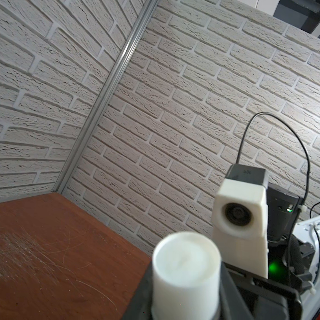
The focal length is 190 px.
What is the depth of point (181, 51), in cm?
74.5
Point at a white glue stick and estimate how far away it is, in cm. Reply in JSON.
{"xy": [185, 268], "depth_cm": 6.9}
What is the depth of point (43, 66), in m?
0.518
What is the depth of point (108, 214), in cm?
77.6
